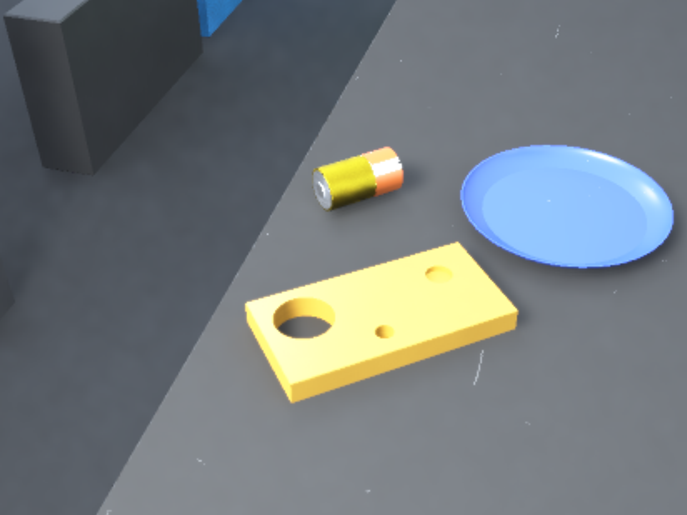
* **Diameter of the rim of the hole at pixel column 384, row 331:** 0.5 in
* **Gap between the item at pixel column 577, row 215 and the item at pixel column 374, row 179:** 1.8 in
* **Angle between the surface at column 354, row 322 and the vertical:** 90 degrees
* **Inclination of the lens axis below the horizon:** 38 degrees
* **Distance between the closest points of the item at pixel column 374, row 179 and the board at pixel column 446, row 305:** 3.2 in
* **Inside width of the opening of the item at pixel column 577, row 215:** 6.1 in
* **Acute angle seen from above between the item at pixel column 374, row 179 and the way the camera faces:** 62 degrees
